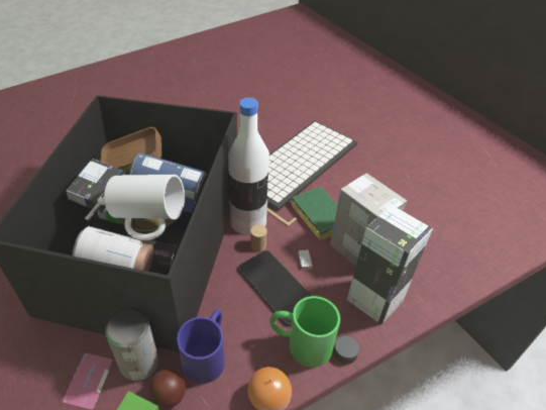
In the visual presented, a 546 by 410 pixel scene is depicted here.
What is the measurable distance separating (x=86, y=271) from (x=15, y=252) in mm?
117

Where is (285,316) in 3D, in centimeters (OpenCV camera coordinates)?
(1.8, 17.7, 78.7)

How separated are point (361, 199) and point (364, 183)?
0.139 ft

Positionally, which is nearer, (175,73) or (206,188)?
(206,188)

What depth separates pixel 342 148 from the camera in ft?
3.897

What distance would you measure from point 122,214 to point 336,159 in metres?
0.560

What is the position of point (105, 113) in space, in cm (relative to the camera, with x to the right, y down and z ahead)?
(-35.4, -19.4, 99.0)

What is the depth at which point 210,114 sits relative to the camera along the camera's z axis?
0.945 meters

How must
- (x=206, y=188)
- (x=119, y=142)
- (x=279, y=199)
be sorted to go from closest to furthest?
(x=206, y=188), (x=119, y=142), (x=279, y=199)

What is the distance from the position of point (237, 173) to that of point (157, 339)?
324 mm

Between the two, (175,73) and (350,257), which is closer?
(350,257)

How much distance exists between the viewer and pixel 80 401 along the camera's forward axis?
0.754m

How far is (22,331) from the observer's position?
83.0 cm

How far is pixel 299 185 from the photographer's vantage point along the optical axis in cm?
109.8

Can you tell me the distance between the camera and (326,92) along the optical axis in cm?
138.0

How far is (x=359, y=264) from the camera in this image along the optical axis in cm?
83.1

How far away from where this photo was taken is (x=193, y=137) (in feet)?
3.266
